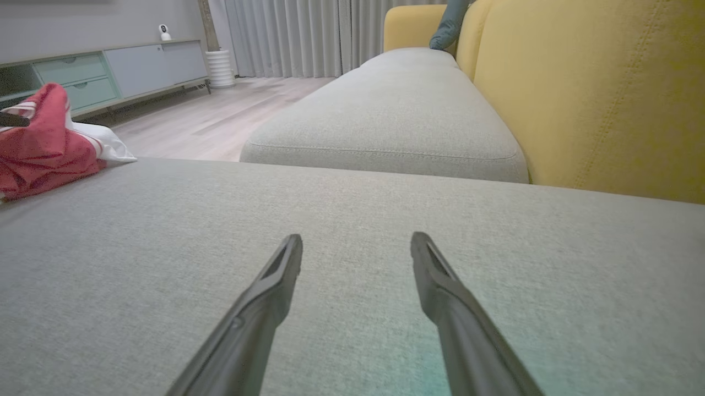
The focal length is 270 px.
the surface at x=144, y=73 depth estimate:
82.7 inches.
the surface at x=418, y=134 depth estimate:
19.4 inches.
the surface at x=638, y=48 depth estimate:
11.4 inches.
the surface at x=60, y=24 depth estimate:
69.1 inches.
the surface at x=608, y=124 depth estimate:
13.4 inches.
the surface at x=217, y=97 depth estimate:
104.0 inches.
